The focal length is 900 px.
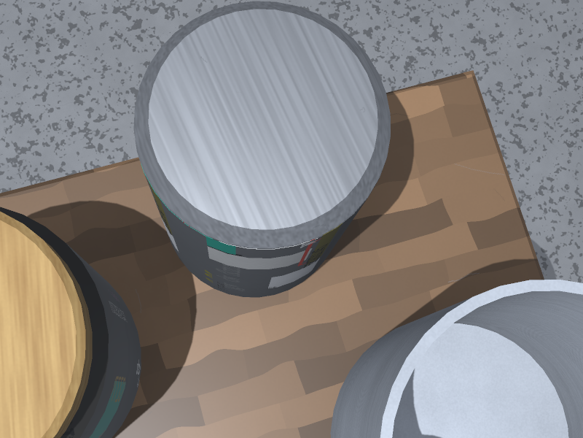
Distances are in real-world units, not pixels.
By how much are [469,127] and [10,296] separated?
0.670 ft

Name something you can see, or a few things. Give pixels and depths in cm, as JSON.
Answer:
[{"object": "can", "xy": [260, 142], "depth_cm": 22.5}]

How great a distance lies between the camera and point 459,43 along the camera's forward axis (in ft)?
4.41

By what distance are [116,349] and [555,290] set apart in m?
0.12

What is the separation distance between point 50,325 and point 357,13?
1.18 meters

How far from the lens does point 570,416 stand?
13.00 inches

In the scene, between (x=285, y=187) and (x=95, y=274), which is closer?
(x=285, y=187)

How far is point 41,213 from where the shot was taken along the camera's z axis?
0.34 meters

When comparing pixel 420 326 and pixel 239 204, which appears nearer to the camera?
pixel 239 204

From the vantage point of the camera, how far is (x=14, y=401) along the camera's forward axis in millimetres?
216

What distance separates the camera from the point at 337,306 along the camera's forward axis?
0.34m

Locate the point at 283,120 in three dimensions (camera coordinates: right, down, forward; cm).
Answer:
(-0.2, -2.5, 22.7)

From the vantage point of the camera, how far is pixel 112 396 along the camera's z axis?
26.2 cm

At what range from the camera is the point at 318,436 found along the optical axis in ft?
1.09

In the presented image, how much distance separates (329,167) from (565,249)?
3.727ft

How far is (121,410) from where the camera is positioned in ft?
0.97

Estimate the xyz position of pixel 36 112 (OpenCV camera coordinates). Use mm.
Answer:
(-363, -151, 1281)

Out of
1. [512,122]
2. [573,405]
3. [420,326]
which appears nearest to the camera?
[420,326]
